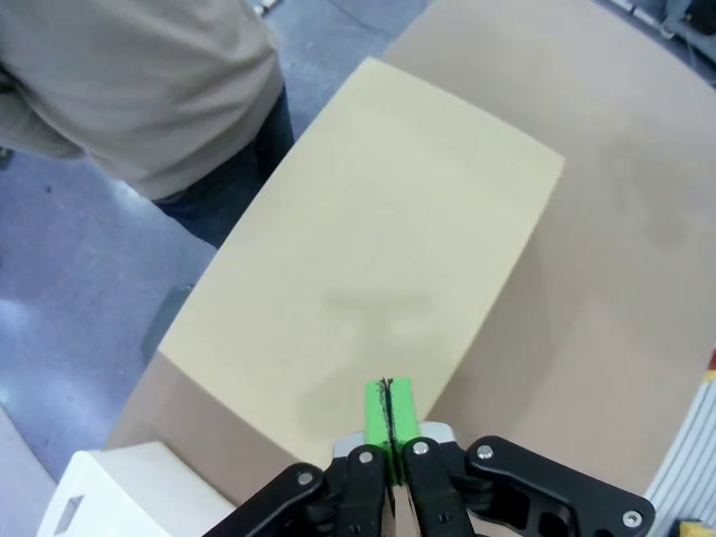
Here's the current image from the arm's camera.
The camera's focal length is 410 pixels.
> Camera-to-surface at 92,46 range? Measure in centimetres. Roughly is fine. Return JSON.
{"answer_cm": 31}
> In terms of distance from the camera, does the surface at 590,288 exceed the surface at 320,309? Return JSON.
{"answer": true}
> Would you say the surface at 237,459 or the surface at 83,359 is farther from the camera? Return JSON.
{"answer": "surface at 83,359"}
> Less than 80 centimetres between the lens and the surface at 290,29? Return JSON.
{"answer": false}
> How far is the surface at 52,215 to the surface at 83,359? Measure in centimetres. Roughly is fine. Return JSON.
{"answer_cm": 75}
